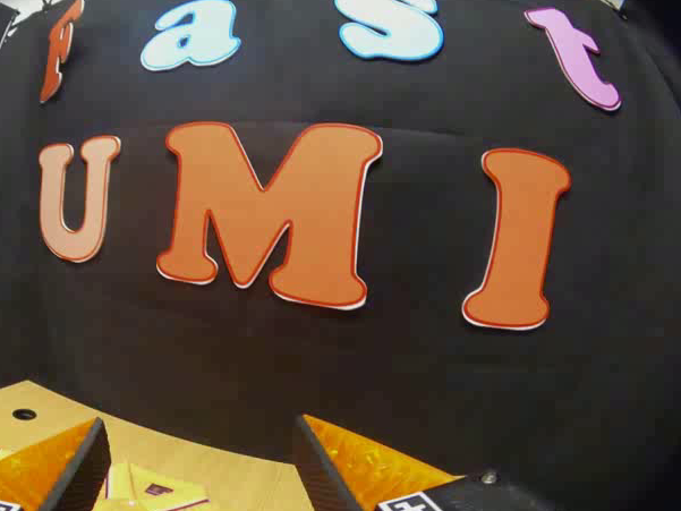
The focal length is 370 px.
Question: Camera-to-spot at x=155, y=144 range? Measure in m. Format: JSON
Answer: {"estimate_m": 0.553}

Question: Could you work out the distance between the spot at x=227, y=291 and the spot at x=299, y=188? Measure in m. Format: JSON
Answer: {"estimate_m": 0.222}

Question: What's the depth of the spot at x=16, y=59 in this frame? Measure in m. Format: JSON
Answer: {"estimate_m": 0.518}

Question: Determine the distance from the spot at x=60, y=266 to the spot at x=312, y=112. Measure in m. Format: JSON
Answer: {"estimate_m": 0.608}

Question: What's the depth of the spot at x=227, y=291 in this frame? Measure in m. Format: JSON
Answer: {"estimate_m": 0.569}

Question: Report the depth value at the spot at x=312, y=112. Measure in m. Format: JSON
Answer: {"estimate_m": 0.536}

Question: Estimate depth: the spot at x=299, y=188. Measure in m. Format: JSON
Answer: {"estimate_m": 0.543}

